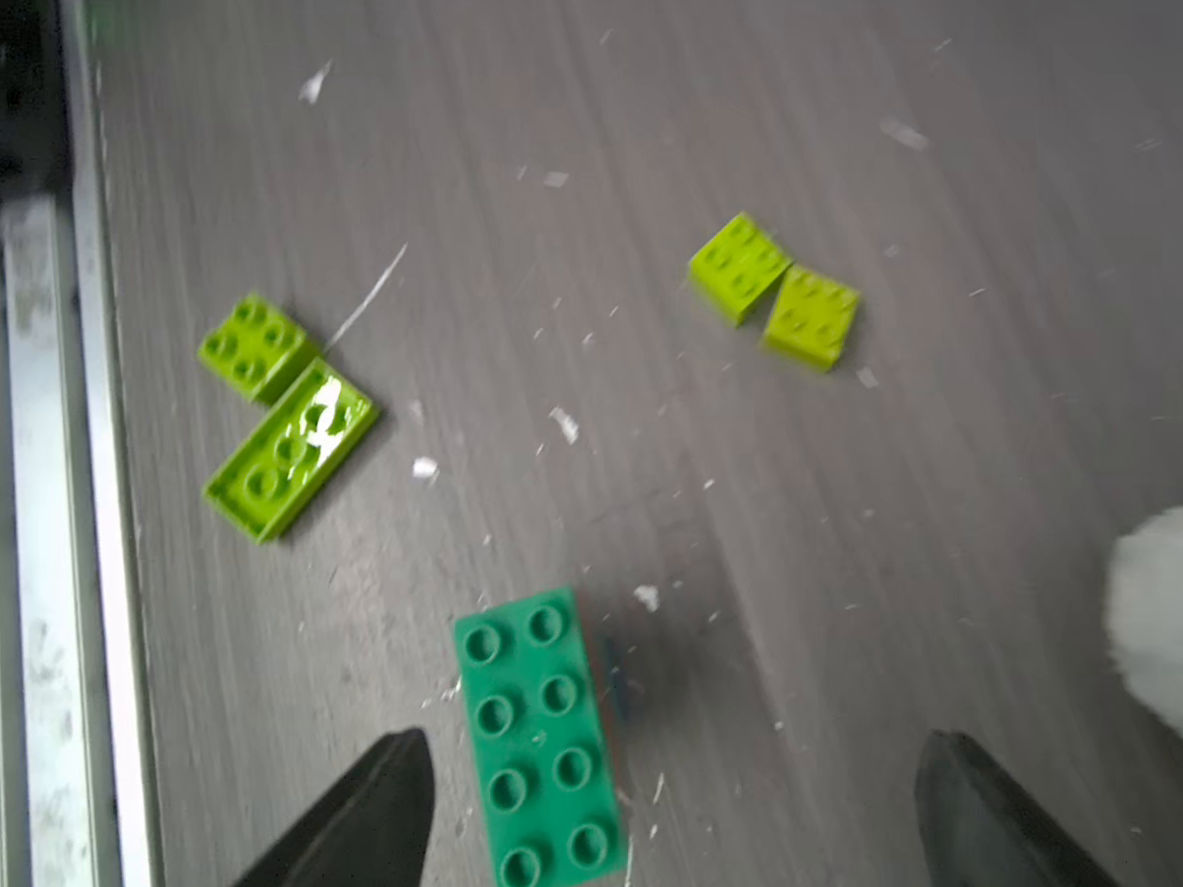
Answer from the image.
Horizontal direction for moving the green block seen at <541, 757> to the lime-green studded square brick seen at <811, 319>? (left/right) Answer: Right.
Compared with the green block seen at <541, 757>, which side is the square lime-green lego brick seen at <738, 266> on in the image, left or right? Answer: Right.
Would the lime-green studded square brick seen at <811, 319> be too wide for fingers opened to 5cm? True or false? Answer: False.
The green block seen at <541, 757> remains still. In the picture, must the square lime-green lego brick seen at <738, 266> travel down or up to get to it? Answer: Down.
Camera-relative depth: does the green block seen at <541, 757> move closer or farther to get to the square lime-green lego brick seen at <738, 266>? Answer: Farther.
